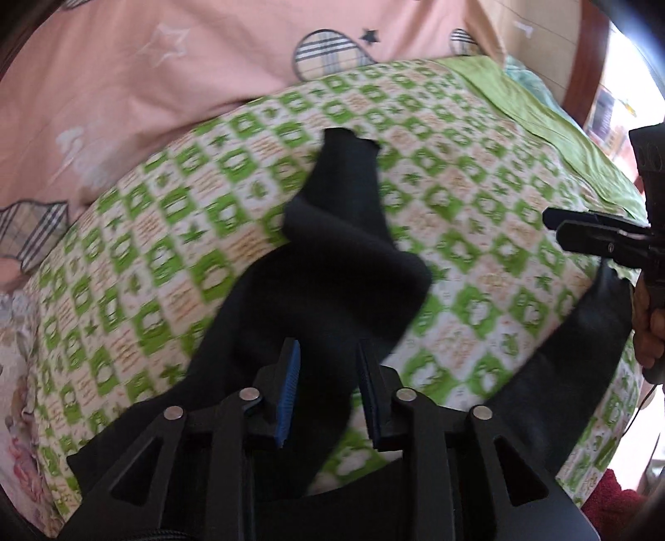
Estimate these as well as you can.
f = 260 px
I'm wondering how far the point at (x=461, y=164) is from the point at (x=408, y=83).
[A] 20.3 cm
[B] 43.7 cm
[A]
What's the distance between the point at (x=395, y=103) and the point at (x=147, y=331)?
[A] 43.6 cm
[B] 21.7 cm
[A]
Which of these is closer to the viewer: the point at (x=147, y=331) or the point at (x=461, y=164)?
[A] the point at (x=461, y=164)
[B] the point at (x=147, y=331)
[B]
how far the point at (x=479, y=340) from the point at (x=415, y=464)
[A] 57.2 cm
[B] 17.5 cm
[C] 31.6 cm
[D] 9.7 cm
[B]
Could you estimate how far the point at (x=211, y=412) is from the camera?
[A] 7.2 cm
[B] 12.5 cm
[A]
